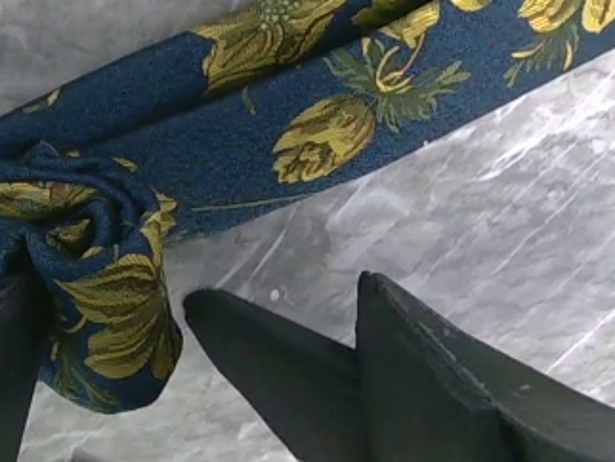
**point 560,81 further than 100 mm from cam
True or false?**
true

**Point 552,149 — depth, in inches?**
Point 552,149 sits about 8.8 in away.

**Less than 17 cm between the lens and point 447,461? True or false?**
true

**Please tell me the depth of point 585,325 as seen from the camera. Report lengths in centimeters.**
Its depth is about 29.2 cm.

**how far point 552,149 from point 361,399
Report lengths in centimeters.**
roughly 11.2 cm

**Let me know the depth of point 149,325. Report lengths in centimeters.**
That's 14.3 cm.

